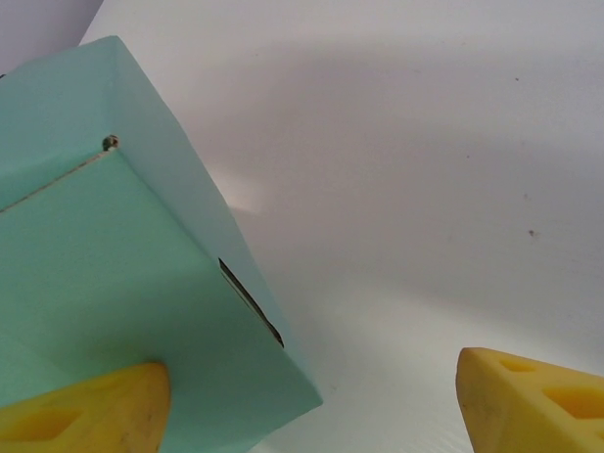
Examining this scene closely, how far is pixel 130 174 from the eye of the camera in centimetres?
6.9

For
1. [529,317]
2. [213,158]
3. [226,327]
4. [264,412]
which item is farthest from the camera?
[213,158]

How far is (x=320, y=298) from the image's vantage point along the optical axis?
0.233m

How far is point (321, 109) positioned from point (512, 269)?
0.173 meters

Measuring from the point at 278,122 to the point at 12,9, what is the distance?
0.499m

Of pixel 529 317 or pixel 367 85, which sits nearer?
pixel 529 317

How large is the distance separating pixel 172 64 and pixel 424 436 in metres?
0.419

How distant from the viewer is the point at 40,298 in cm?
7.6

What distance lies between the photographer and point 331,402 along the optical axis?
0.208 metres

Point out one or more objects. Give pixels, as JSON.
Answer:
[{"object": "narrow slit", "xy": [251, 300]}]

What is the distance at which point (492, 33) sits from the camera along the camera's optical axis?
0.237 m

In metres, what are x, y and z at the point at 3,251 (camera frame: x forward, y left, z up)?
(0.070, 0.055, -0.005)

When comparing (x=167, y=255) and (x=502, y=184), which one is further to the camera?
(x=502, y=184)

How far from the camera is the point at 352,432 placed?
197 mm

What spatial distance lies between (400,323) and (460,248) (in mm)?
51

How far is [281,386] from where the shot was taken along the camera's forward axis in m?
0.109

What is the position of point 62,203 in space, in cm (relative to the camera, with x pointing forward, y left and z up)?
(6.8, 4.3, 0.4)

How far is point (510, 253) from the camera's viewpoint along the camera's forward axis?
0.190 metres
